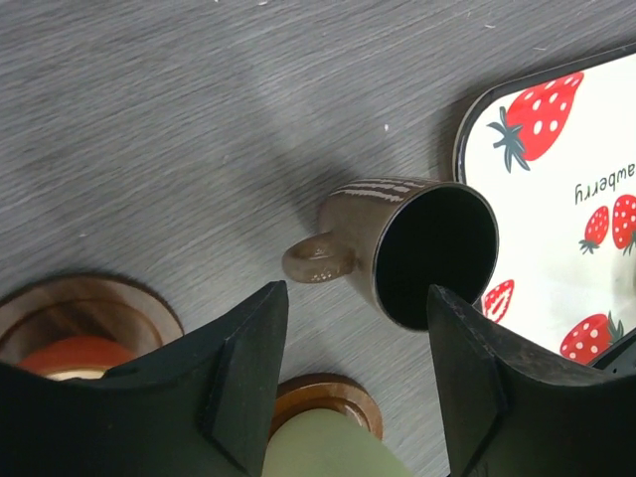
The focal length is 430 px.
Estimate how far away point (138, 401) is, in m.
0.049
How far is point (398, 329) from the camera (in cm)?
29.5
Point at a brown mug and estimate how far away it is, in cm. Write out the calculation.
Position in the image: (429, 253)
Endpoints: (320, 207), (489, 280)
Size in pixels = sqrt((489 - 320)**2 + (280 - 207)**2) = 184 px
Physical size ~ 9.5 cm
Distance = focal length * physical size / size in pixels = 430 * 9.5 / 184 = 22.2 cm
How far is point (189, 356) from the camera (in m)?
0.082
